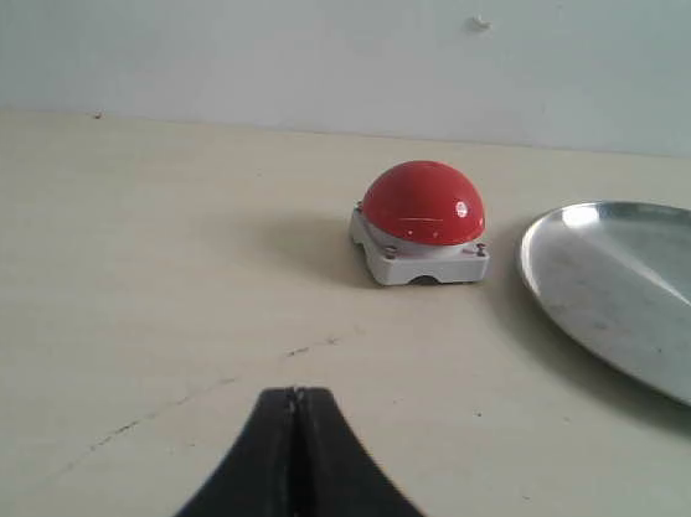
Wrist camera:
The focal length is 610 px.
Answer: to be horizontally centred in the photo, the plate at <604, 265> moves left.
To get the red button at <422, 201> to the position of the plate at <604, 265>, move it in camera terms 0.160 m right, 0.047 m down and 0.056 m forward.
